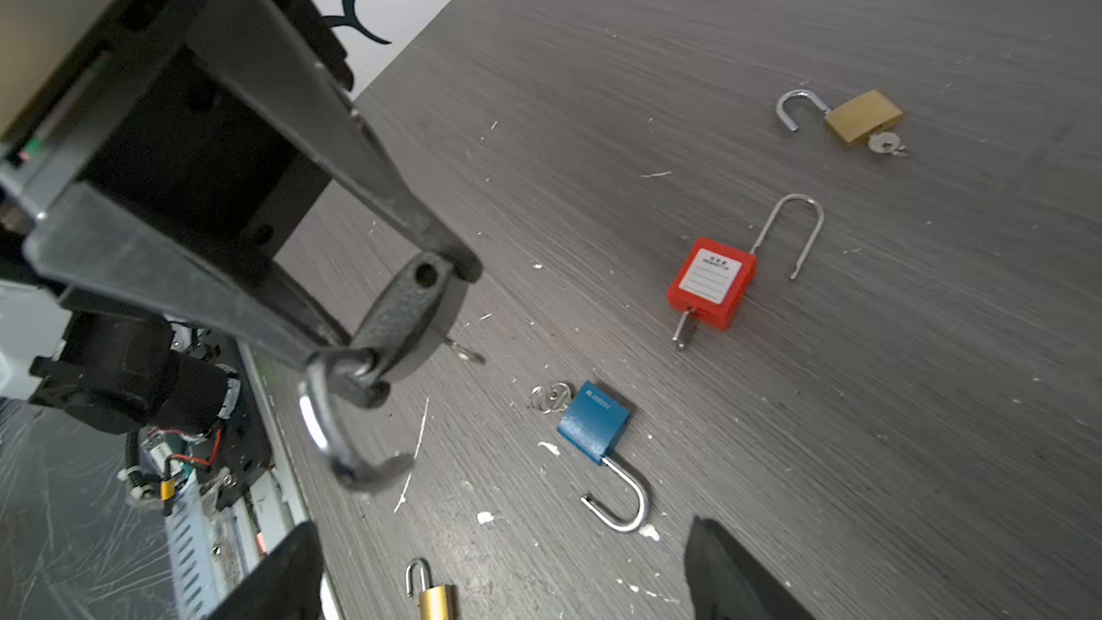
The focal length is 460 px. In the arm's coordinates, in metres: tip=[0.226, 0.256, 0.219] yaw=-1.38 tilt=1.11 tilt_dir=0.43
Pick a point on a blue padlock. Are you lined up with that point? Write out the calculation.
Blue padlock: at (594, 420)
Spot straight below the gripper: (663, 582)
Offset right in the picture ≈ -0.024 m
Offset up in the picture ≈ 0.082 m
Picture right, in the arm's axes = (cos(yaw), sin(yaw)) = (cos(-1.38), sin(-1.38)) = (0.190, -0.982)
Picture up, in the arm's axes = (-sin(yaw), cos(yaw)) = (0.982, 0.190)
Move = offset right · picture right + offset up · picture up = -0.024 · (0.190, -0.982) + 0.082 · (0.982, 0.190) = (0.076, 0.039) m
New position = tip + move = (0.226, 0.256) + (0.076, 0.039) = (0.302, 0.295) m
Length of the move = √(0.076² + 0.039²) = 0.085 m
Lined up (within 0.02 m)? 0.085 ≥ 0.02, so no
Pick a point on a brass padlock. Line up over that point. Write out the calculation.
Brass padlock: at (434, 597)
Spot straight below the gripper: (663, 582)
Offset right in the picture ≈ -0.139 m
Offset up in the picture ≈ -0.005 m
Picture right, in the arm's axes = (cos(yaw), sin(yaw)) = (cos(-1.38), sin(-1.38)) = (0.190, -0.982)
Picture up, in the arm's axes = (-sin(yaw), cos(yaw)) = (0.982, 0.190)
Move = offset right · picture right + offset up · picture up = -0.139 · (0.190, -0.982) + (-0.005) · (0.982, 0.190) = (-0.031, 0.136) m
New position = tip + move = (0.226, 0.256) + (-0.031, 0.136) = (0.195, 0.392) m
Length of the move = √((-0.031)² + 0.136²) = 0.139 m
Lined up already (within 0.02 m)? 0.139 ≥ 0.02, so no
